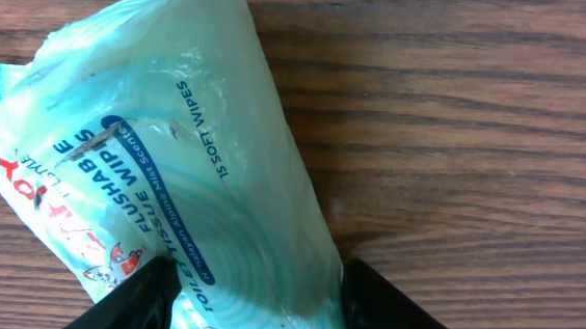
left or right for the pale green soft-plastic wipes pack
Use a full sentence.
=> To grasp the pale green soft-plastic wipes pack, the jaws have to slide left.
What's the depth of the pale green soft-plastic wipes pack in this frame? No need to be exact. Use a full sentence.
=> In this image, the depth of the pale green soft-plastic wipes pack is roughly 8 centimetres.
